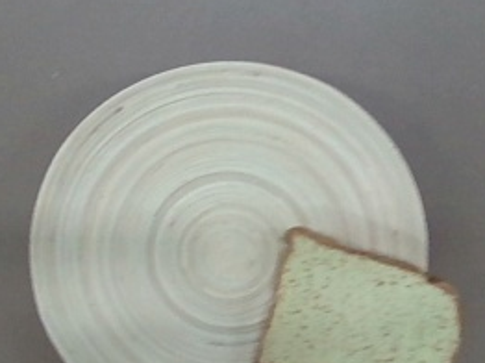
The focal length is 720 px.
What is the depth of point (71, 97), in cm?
55.3
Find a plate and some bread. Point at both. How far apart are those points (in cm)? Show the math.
Plate: pixel (171, 197), depth ≈ 55.6 cm
Bread: pixel (360, 325), depth ≈ 53.7 cm
Gap in the image plane ≈ 17.2 cm
Depth gap = 55.6 - 53.7 = 1.9 cm
Total distance = √(gap in the image plane² + depth gap²) = √(17.2² + 1.9²) = 17.3 cm
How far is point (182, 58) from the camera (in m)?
0.55
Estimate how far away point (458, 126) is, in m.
0.55
